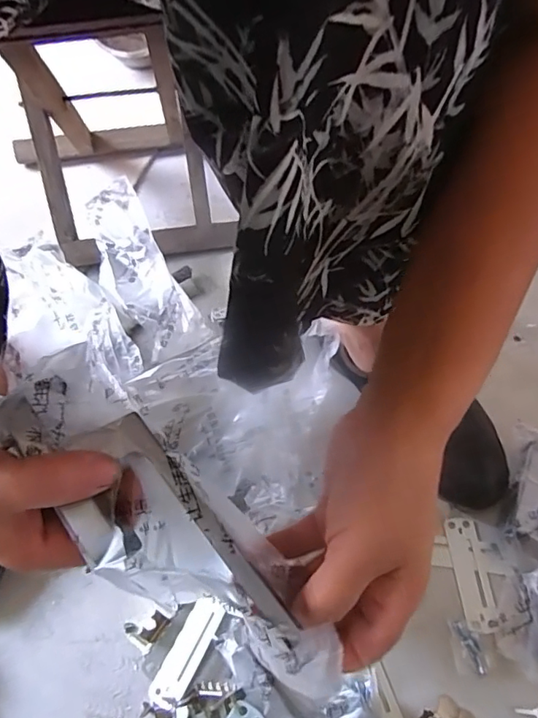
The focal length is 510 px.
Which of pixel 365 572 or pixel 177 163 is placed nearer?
pixel 365 572

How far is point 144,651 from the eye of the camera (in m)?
0.390

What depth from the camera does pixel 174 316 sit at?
1.786 feet

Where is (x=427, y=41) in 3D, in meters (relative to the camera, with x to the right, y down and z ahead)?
(0.057, -0.112, 0.200)

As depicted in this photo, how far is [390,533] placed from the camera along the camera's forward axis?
8.33 inches

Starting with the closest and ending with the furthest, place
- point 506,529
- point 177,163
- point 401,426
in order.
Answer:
1. point 401,426
2. point 506,529
3. point 177,163

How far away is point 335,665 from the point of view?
219mm

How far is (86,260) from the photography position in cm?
62.5

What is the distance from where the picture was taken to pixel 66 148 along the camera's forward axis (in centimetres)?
70.6

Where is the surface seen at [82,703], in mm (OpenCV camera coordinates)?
(-148, 274, 373)

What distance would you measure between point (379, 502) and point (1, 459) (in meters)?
0.174

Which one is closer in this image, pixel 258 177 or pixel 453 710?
pixel 258 177

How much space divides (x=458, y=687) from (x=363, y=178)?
0.370 metres

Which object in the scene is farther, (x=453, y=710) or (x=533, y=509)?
(x=533, y=509)

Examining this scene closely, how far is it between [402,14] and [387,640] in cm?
25.0

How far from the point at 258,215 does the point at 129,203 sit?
44.9 centimetres

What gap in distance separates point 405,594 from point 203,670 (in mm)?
240

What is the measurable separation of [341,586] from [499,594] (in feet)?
0.895

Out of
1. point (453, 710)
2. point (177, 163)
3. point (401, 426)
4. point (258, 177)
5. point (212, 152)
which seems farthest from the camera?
point (177, 163)

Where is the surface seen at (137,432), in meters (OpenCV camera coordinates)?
(-0.064, 0.037, 0.245)

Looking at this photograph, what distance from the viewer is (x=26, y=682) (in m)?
0.383

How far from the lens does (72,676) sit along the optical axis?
384mm

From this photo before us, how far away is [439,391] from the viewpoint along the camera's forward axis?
8.68 inches
